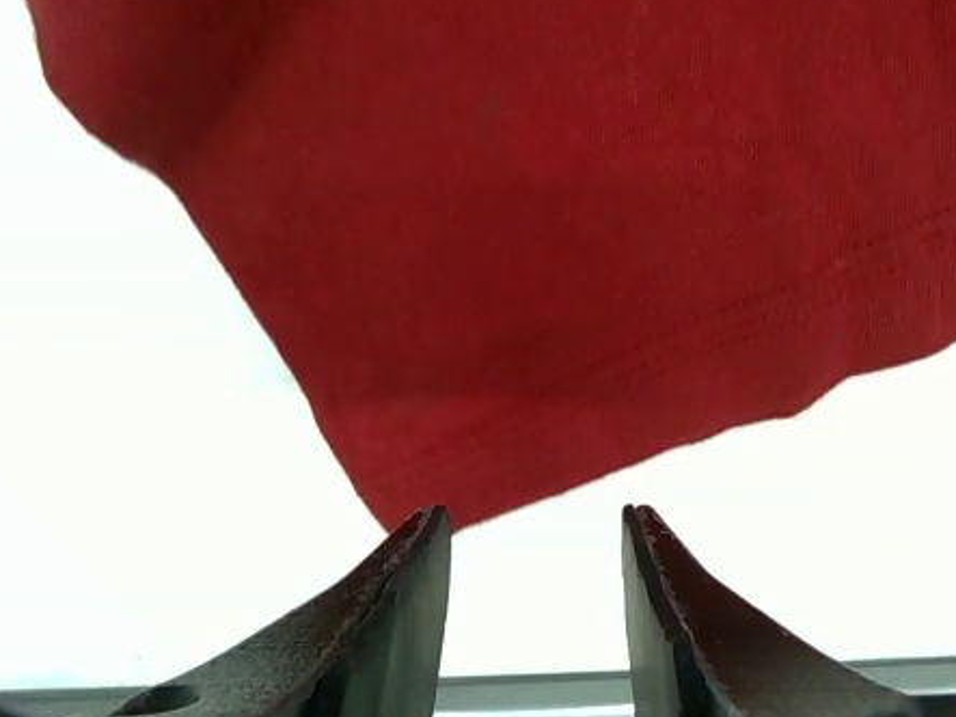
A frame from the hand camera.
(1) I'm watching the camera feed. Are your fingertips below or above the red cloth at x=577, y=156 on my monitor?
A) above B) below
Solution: B
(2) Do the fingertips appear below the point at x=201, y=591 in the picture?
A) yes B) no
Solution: B
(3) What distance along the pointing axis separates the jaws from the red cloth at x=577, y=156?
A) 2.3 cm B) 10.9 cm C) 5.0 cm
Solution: C
